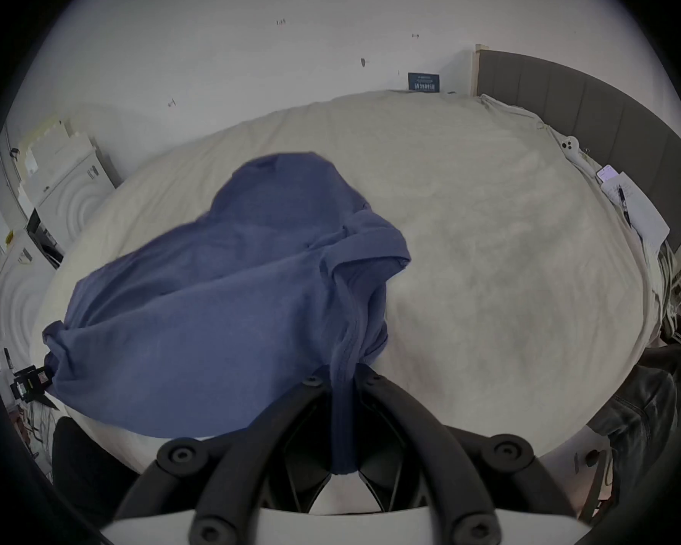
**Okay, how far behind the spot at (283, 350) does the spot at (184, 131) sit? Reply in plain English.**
The distance from the camera to the spot at (184, 131) exceeds that to the spot at (283, 350) by 0.65 m.

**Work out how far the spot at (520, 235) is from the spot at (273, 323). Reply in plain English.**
The real-world distance between the spot at (520, 235) and the spot at (273, 323) is approximately 0.27 m.

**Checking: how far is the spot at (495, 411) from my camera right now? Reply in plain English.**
The camera is separated from the spot at (495, 411) by 0.10 m.

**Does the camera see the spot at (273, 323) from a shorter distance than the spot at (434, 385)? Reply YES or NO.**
NO

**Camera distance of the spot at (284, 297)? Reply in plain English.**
The range from the camera to the spot at (284, 297) is 0.17 m.

